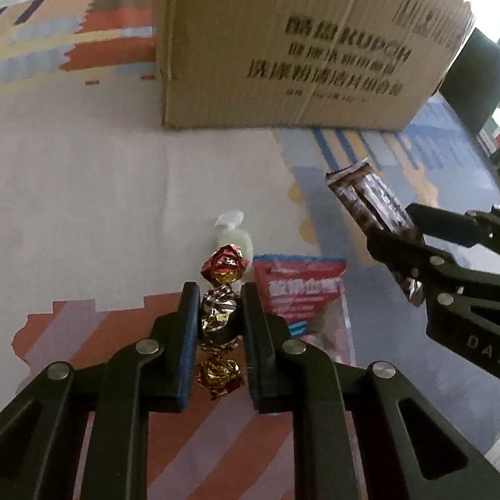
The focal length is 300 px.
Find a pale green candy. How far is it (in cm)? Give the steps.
Pixel: (234, 235)
Edges: (216, 241), (249, 235)
Apparent size = √((249 - 216)² + (241 - 235)²) = 34 px
Actual size ≈ 1.9 cm
Depth = focal length · actual size / apparent size = 300 · 1.9 / 34 = 16.8 cm
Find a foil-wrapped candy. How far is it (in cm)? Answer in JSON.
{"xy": [219, 313], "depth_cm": 10.5}
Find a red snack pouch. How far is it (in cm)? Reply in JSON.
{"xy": [306, 297], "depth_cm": 13.8}
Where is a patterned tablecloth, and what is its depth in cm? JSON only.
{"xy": [30, 187], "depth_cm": 16.5}
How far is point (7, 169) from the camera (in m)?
0.169
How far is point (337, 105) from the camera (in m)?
0.201
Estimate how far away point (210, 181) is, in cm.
18.5
